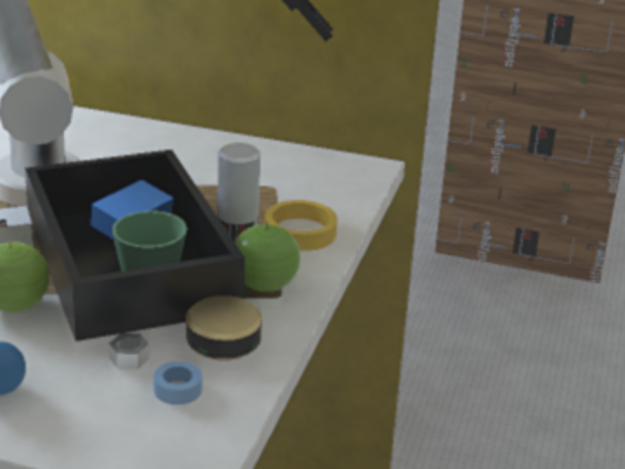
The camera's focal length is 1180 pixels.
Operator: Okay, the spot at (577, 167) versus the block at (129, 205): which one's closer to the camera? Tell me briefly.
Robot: Looks like the block at (129, 205).
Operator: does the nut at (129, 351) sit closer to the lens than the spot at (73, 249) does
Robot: Yes.
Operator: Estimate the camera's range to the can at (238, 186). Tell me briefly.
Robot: Approximately 1.46 m.
